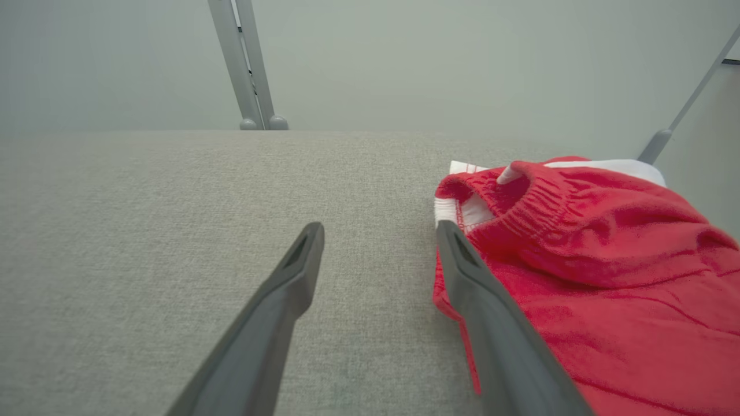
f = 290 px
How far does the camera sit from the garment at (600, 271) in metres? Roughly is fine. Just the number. 0.12
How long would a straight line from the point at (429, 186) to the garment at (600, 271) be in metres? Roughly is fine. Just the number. 0.15
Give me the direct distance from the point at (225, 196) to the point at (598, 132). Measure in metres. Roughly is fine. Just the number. 0.81
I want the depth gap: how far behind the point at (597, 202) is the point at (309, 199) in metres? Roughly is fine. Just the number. 0.11
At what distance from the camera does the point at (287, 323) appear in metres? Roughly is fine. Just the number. 0.08
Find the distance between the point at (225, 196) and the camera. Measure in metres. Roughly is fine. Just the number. 0.23
